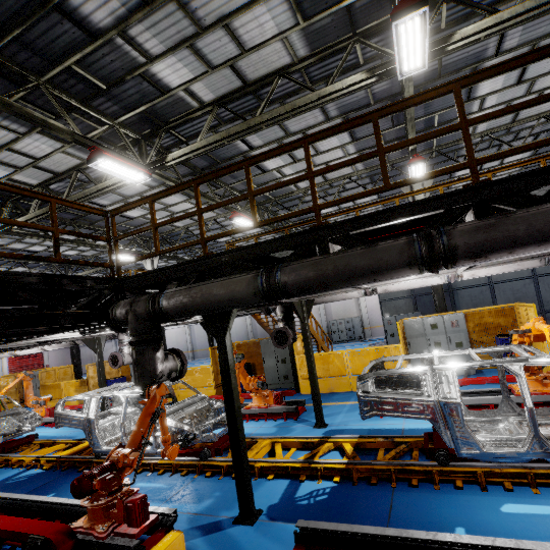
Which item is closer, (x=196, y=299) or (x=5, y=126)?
(x=196, y=299)

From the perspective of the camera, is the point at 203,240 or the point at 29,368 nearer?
the point at 203,240

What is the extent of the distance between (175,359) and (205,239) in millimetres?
2133

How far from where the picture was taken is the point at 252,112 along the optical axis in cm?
991

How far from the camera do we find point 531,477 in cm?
440

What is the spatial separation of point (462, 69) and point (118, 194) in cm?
1290

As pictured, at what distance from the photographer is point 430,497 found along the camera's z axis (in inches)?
181

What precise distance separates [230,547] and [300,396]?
7.94 metres

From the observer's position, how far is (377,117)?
4.42m

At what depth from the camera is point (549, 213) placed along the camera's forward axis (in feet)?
10.2

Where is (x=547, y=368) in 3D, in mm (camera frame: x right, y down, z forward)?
(8165, 2804, 9259)

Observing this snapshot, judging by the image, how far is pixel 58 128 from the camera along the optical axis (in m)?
7.93

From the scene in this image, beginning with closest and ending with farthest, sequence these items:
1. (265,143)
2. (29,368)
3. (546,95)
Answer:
(546,95) < (265,143) < (29,368)

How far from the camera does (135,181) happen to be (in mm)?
10036

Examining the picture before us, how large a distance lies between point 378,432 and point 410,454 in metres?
1.40

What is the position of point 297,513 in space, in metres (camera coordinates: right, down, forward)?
(0.36, 3.66, 4.79)

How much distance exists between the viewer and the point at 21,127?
9.38 metres

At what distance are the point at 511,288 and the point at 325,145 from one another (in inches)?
506

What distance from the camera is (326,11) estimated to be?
7.02m

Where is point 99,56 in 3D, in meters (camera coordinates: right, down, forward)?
(-3.78, -4.69, 7.49)

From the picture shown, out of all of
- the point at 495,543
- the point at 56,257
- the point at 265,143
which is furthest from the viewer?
the point at 265,143

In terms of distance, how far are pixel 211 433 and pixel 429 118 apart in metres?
12.2

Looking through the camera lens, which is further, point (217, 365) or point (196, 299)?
point (217, 365)
